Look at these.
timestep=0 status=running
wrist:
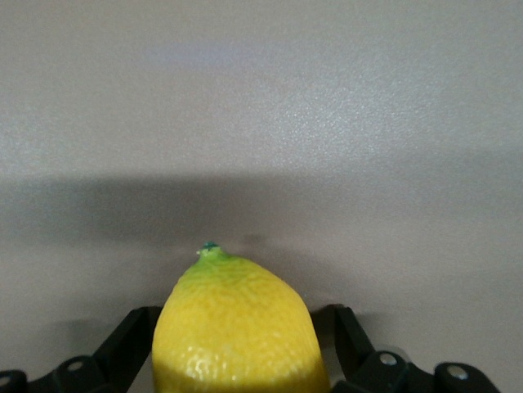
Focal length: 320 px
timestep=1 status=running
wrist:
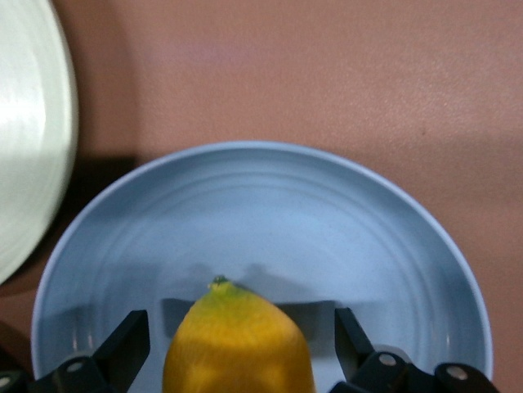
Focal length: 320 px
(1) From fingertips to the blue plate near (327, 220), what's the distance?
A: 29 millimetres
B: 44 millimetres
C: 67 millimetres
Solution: C: 67 millimetres
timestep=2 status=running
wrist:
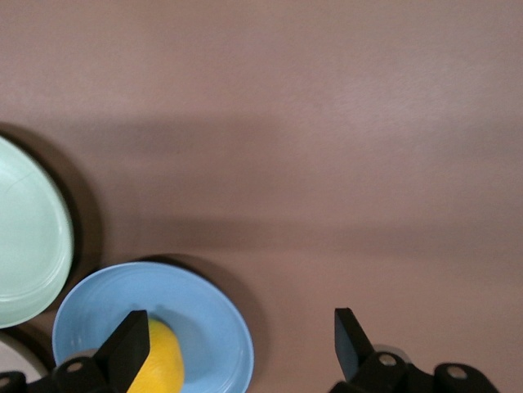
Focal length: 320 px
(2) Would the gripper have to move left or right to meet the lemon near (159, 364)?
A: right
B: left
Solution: B: left
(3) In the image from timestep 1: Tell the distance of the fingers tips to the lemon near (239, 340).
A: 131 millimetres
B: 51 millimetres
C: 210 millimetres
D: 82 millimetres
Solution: B: 51 millimetres
